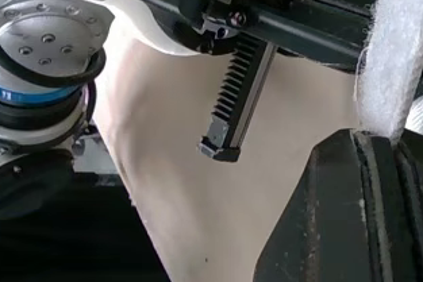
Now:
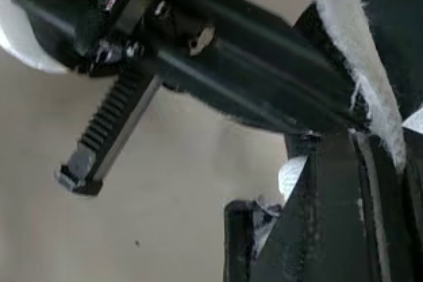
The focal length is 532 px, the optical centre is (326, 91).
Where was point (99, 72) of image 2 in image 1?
[221, 48]
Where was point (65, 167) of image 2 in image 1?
[206, 138]
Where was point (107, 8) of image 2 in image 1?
out of view
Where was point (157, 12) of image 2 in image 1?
out of view
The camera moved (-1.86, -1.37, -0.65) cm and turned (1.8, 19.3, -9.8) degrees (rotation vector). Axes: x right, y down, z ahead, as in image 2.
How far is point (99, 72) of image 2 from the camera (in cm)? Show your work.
Match in image 1: (221, 48)
Lens distortion: small
With the camera's turn undone = (221, 48) rotated by (-1.8, -19.3, 9.8) degrees = (24, 24)
Shift in x = 24 - 99 = -75 px
Pixels from centre = 24 - 326 = -302 px
Depth = (focal length * move right - pixels from centre * move ahead) / shift = (532 * (-1.86) - (-302) * (-0.65)) / (-75) = (-989.52 - 196.3) / (-75) = -1185.82 / (-75) = 15.8 cm
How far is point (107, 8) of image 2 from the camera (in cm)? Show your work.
Match in image 1: out of view, so can't triangulate
Depth ~ 13.1 cm
